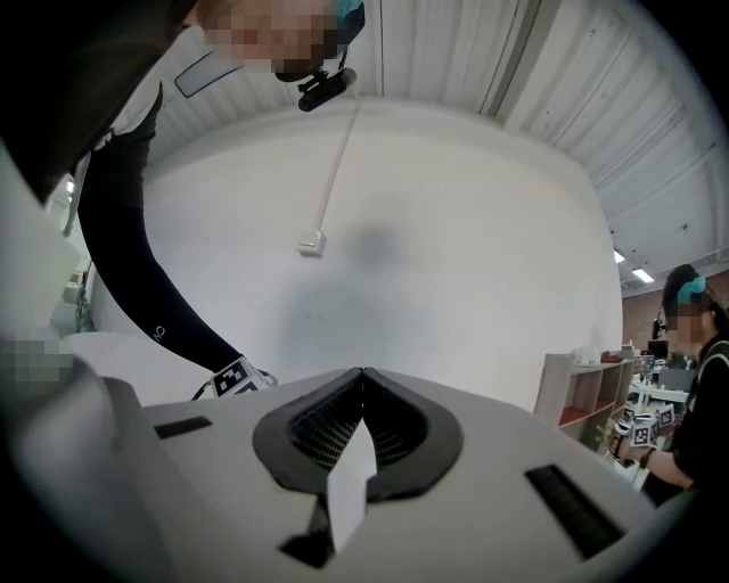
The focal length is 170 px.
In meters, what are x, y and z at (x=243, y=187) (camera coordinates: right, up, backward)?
(-0.638, 0.529, -0.732)

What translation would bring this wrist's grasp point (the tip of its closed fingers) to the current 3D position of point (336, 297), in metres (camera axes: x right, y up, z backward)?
(-0.086, 0.016, -0.483)

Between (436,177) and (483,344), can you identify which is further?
(436,177)

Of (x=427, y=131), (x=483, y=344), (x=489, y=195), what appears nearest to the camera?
(x=483, y=344)

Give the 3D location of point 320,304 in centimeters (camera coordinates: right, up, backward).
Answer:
(-15.0, -6.1, -58.9)

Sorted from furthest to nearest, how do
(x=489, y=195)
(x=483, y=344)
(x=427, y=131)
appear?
(x=427, y=131) → (x=489, y=195) → (x=483, y=344)

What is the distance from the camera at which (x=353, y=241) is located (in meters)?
0.621

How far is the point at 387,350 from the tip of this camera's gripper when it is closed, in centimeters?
47.7

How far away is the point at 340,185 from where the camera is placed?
0.674 m

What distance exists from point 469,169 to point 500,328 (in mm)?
727

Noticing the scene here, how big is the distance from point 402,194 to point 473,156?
492 millimetres

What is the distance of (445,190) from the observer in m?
0.637

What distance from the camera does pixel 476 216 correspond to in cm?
60.9

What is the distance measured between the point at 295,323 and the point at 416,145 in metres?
0.980

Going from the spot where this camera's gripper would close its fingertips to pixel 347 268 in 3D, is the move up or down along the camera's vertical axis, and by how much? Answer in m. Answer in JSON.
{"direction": "up", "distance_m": 0.120}

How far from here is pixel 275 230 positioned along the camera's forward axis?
0.659 m

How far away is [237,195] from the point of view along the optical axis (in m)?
0.726

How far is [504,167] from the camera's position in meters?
0.650

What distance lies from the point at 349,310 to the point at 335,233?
290mm

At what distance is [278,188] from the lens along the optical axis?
70.2 cm

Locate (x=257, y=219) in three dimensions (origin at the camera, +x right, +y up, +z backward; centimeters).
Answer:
(-47.5, 30.5, -67.9)

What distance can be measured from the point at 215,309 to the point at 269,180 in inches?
26.06

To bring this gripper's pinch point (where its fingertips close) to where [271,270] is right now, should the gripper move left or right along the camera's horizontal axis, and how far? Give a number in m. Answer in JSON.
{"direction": "left", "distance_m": 0.352}

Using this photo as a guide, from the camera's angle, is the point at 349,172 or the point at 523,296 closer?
the point at 523,296

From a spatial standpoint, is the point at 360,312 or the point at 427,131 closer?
the point at 360,312

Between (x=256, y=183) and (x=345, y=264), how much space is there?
0.669 m

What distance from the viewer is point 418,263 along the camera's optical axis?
1.939 ft
